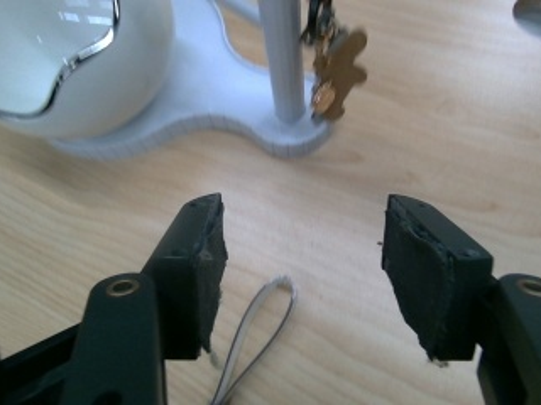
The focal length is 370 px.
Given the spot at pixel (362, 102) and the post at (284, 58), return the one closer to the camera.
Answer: The post at (284, 58)
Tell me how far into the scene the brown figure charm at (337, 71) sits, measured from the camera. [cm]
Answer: 19.3 centimetres
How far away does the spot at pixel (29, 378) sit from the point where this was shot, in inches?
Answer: 2.5 inches
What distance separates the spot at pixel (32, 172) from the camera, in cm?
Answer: 26.2 centimetres
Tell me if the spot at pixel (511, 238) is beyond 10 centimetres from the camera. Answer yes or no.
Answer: Yes
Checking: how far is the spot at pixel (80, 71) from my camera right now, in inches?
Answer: 7.0 inches
